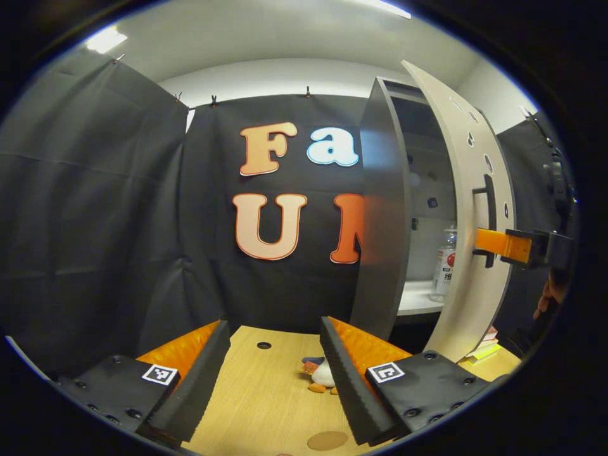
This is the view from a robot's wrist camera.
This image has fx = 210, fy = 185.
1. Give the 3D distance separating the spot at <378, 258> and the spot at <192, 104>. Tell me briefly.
roughly 129.1 centimetres
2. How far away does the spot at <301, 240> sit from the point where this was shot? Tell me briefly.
It's about 81.5 centimetres away.
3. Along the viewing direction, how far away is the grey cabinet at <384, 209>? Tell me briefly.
Approximately 47.3 centimetres.
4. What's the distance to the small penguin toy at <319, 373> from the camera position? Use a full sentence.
The camera is 41.2 centimetres from the small penguin toy at <319, 373>.
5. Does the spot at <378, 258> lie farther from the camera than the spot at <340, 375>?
Yes
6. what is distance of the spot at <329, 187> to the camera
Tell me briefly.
Around 82.4 centimetres.
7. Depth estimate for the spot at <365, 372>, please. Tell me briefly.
Roughly 7.2 centimetres from the viewpoint.
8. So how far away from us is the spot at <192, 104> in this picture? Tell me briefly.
About 85.9 centimetres.
